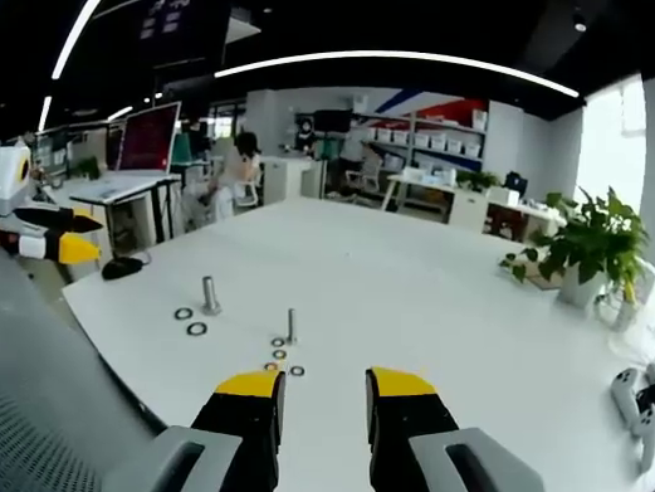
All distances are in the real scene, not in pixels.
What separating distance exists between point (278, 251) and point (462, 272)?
0.505m

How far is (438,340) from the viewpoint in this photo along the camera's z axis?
0.401 metres

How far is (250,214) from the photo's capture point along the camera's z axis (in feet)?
3.274

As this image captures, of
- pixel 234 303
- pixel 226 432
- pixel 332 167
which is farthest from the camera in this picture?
pixel 332 167

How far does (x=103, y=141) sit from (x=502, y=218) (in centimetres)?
675.6

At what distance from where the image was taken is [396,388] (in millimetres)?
85

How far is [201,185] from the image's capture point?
7.618ft

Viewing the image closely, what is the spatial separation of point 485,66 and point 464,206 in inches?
99.83

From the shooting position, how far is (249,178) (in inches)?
97.10

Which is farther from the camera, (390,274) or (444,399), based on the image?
(390,274)

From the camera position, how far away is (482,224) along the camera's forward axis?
266.0 centimetres

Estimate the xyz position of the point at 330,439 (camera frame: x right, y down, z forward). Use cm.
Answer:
(0.5, 20.8, 23.1)

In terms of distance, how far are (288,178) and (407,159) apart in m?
2.804

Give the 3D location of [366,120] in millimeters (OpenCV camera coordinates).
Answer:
(902, -2853, 5524)

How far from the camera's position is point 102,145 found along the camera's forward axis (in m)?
3.286

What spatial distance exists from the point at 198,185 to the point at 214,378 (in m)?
2.410

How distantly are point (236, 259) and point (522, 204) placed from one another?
340.5 cm

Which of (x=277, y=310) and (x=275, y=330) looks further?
(x=277, y=310)

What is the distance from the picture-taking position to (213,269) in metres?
0.559

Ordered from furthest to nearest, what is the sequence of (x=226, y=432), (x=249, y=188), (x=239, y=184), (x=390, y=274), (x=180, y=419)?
1. (x=249, y=188)
2. (x=239, y=184)
3. (x=390, y=274)
4. (x=180, y=419)
5. (x=226, y=432)

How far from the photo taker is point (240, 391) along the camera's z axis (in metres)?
0.081

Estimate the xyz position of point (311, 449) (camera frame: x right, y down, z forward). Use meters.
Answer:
(-0.015, 0.212, 0.217)
